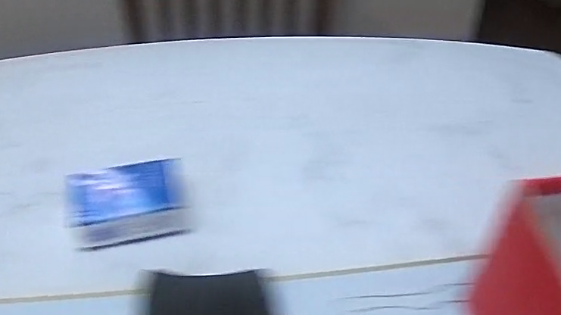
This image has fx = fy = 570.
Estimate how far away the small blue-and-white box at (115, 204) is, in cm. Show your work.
Real span ≈ 7.9 cm
Edge pixels: (69, 213), (183, 193)
Span in pixels = √((183 - 69)² + (213 - 193)²) = 116 px
Distance = focal length × real span / span in pixels = 570 × 7.9 / 116 = 38.8 cm
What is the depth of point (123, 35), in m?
1.214
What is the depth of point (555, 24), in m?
2.299
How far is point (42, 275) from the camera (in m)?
0.361
